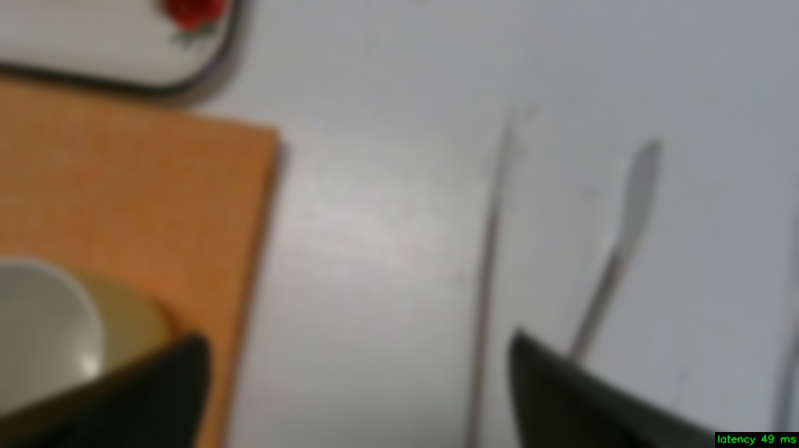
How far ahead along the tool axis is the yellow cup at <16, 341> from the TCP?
~6.0 cm
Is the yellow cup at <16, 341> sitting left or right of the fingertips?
Left
